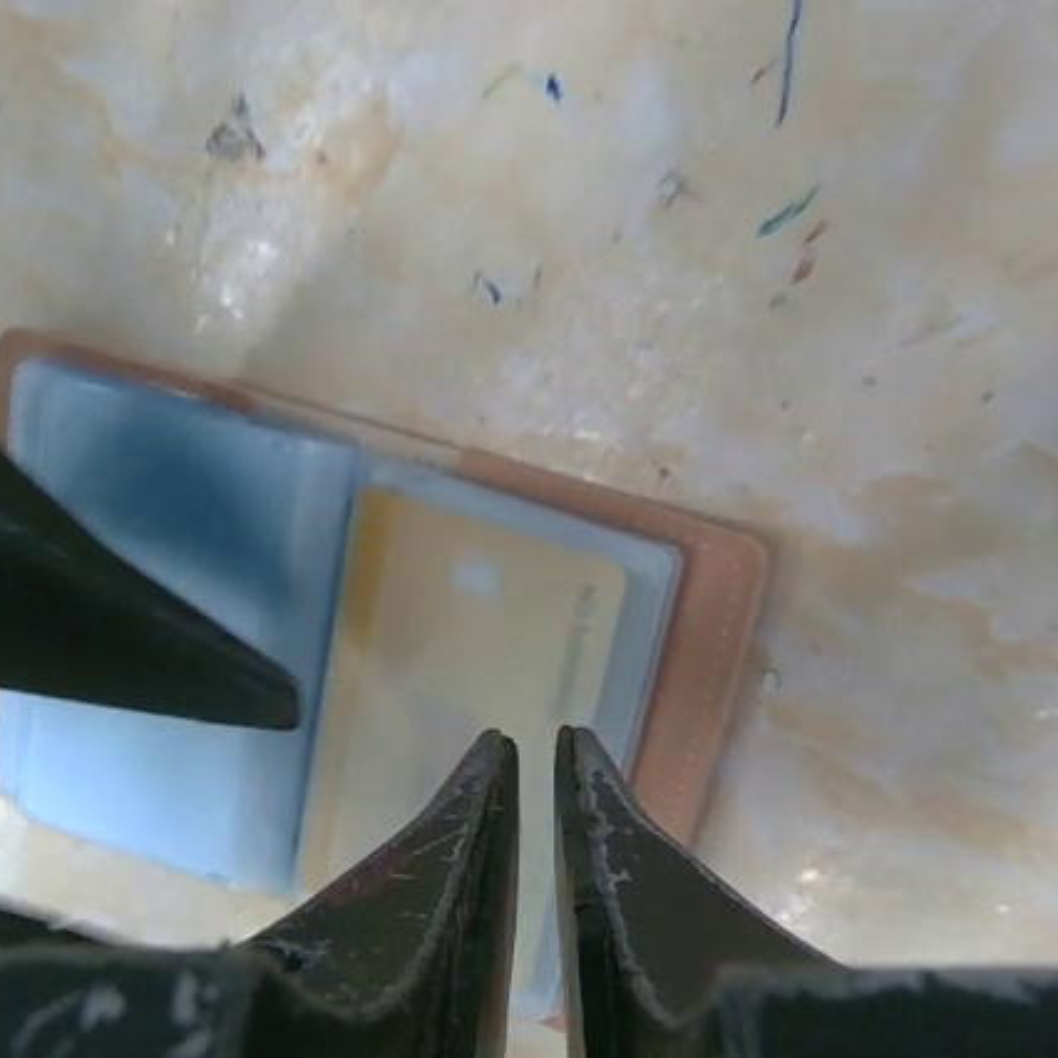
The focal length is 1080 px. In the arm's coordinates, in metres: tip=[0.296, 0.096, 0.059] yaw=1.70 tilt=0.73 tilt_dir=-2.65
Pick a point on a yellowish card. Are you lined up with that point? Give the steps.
Yellowish card: pixel (480, 609)
Spot straight below the gripper: (621, 667)
Error right in the image ≈ -0.026 m
Error up in the image ≈ 0.008 m
Image right, in the arm's axes = (cos(yaw), sin(yaw)) = (cos(1.70), sin(1.70)) = (-0.129, 0.992)
Image up, in the arm's axes = (-sin(yaw), cos(yaw)) = (-0.992, -0.129)
Move = error right * image right + error up * image up = -0.026 * (-0.129, 0.992) + 0.008 * (-0.992, -0.129) = (-0.005, -0.027) m
Goal = tip + move = (0.296, 0.096) + (-0.005, -0.027) = (0.291, 0.069) m
Length of the move = sqrt((-0.005)^2 + (-0.027)^2) = 0.027 m
Lined up (within 0.02 m)? 0.027 >= 0.02, so no
